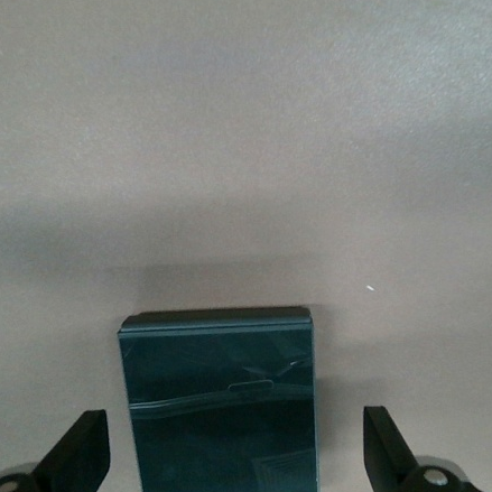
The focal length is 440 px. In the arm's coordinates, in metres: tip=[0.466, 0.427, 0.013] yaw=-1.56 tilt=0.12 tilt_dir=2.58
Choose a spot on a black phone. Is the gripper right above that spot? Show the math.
Black phone: at (220, 409)
Where the gripper would land: (236, 415)
Error right in the image: about -0.006 m
Error up in the image: about 0.002 m
Image right, in the arm's axes = (cos(yaw), sin(yaw)) = (cos(-1.56), sin(-1.56)) = (0.011, -1.000)
Image up, in the arm's axes = (-sin(yaw), cos(yaw)) = (1.000, 0.011)
Move = error right * image right + error up * image up = -0.006 * (0.011, -1.000) + 0.002 * (1.000, 0.011) = (0.002, 0.006) m
Goal = tip + move = (0.466, 0.427) + (0.002, 0.006) = (0.468, 0.433) m
Distance to move = sqrt(0.002^2 + 0.006^2) = 0.006 m
Lined up (within 0.02 m)? 0.006 < 0.02, so yes
